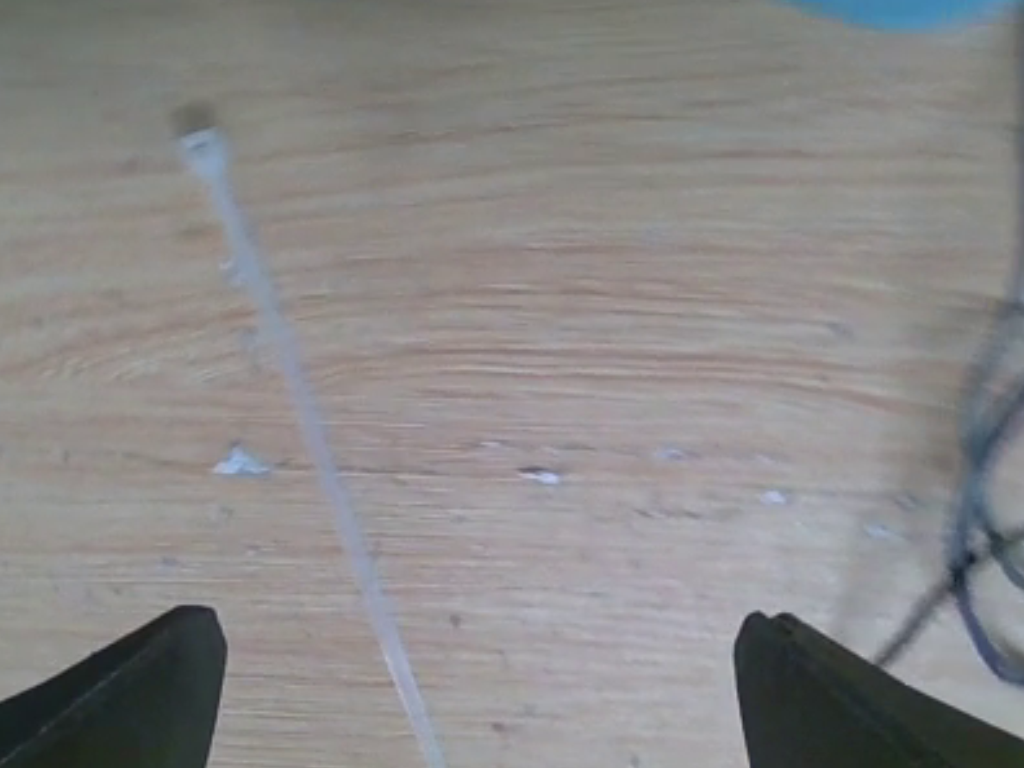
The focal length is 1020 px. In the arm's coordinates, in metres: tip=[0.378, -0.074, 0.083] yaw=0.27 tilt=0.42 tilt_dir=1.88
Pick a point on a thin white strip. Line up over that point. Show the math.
Thin white strip: pixel (202, 146)
Where the gripper would land: (450, 442)
Error right in the image ~ -0.047 m
Error up in the image ~ 0.062 m
Image right, in the arm's axes = (cos(yaw), sin(yaw)) = (cos(0.27), sin(0.27)) = (0.964, 0.267)
Image up, in the arm's axes = (-sin(yaw), cos(yaw)) = (-0.267, 0.964)
Move = error right * image right + error up * image up = -0.047 * (0.964, 0.267) + 0.062 * (-0.267, 0.964) = (-0.062, 0.047) m
Target = tip + move = (0.378, -0.074) + (-0.062, 0.047) = (0.316, -0.027) m
Length of the move = sqrt((-0.062)**2 + 0.047**2) = 0.078 m
Lined up before the move (within 0.02 m)? 0.078 >= 0.02, so no
